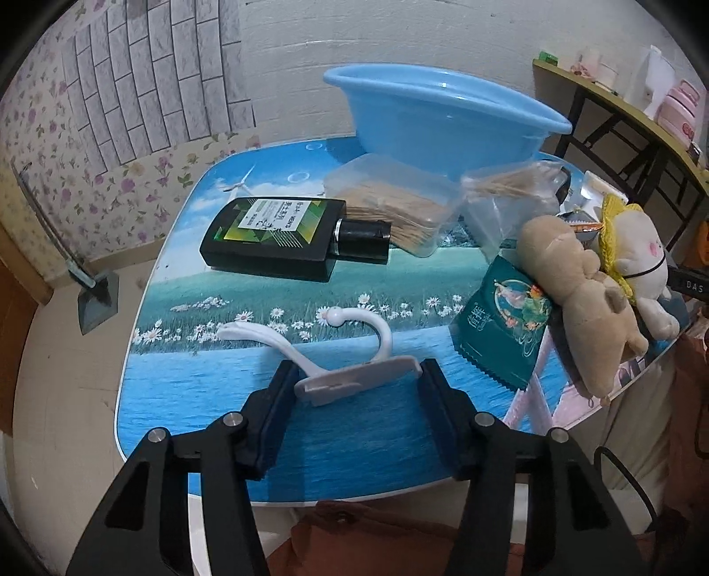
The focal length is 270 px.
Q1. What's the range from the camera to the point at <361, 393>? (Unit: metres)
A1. 0.121 metres.

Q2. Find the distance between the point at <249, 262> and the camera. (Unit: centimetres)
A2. 15.4 centimetres.

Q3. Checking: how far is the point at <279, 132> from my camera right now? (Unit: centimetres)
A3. 68.5 centimetres.

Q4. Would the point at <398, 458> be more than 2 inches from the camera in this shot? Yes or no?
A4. Yes.

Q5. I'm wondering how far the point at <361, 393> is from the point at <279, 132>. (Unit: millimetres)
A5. 811 millimetres.

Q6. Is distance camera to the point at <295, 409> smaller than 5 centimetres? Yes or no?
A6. No.

